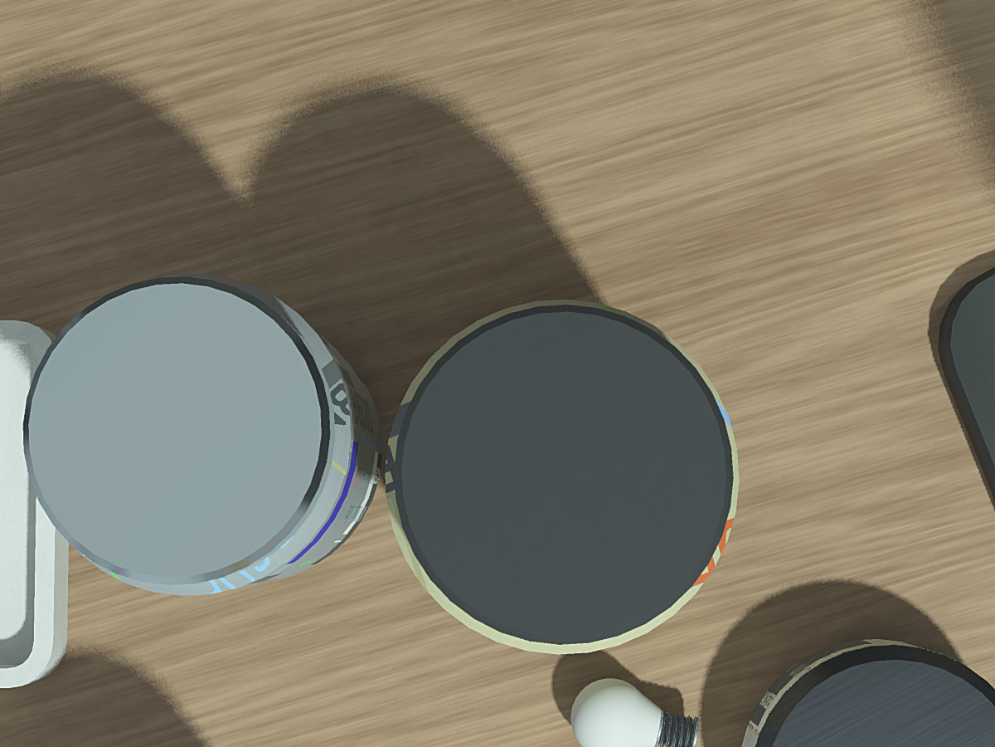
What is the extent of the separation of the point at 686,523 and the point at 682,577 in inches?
0.51

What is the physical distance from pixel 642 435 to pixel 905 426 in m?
0.164

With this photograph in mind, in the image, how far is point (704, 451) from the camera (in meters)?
0.424

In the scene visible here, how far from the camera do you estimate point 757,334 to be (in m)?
0.562

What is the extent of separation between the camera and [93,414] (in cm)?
43.2

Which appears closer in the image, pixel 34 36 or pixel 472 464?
pixel 472 464

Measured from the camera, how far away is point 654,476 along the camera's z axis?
0.424 metres

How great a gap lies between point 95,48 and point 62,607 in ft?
0.591

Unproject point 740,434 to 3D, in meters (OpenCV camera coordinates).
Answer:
(0.077, 0.019, 0.560)

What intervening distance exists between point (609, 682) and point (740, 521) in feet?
0.220

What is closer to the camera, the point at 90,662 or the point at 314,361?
the point at 314,361

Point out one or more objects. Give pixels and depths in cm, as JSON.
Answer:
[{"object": "bulb", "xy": [627, 719], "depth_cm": 53.0}]

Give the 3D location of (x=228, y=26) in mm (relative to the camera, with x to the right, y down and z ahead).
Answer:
(-87, -112, 573)

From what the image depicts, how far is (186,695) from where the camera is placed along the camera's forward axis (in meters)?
0.555

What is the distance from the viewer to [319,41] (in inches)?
22.53

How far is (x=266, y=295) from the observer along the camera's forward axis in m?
0.454

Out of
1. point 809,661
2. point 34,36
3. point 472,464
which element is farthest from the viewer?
point 34,36

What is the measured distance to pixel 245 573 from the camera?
0.446 metres
